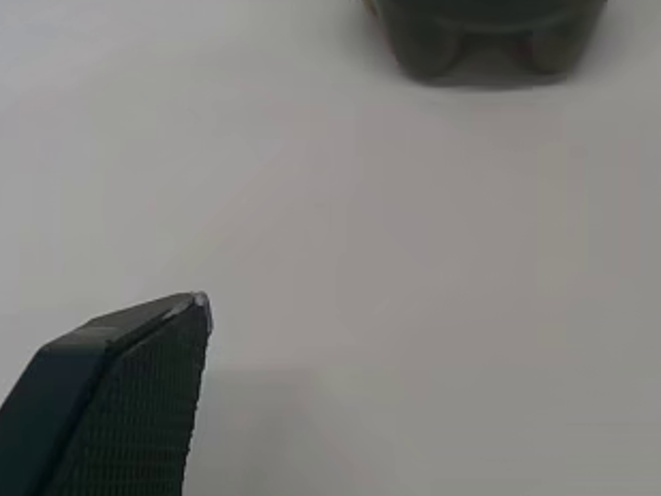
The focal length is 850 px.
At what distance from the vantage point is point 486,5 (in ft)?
0.455

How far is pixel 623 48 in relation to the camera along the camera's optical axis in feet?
0.530

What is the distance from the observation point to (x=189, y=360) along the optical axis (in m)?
0.096

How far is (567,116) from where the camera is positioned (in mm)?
152

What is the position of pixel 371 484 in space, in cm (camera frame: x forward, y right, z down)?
(10.2, 0.5, 2.8)

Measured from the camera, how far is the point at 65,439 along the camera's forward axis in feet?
0.222

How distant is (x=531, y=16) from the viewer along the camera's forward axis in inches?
5.54

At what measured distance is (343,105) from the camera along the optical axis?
0.159m

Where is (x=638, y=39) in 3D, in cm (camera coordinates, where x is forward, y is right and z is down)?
(16.3, 6.1, -4.2)

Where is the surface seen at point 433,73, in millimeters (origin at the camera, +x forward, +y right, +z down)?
(160, 20, -33)

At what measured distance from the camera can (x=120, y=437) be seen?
7.6 cm

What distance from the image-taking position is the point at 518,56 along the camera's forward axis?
15.8 cm
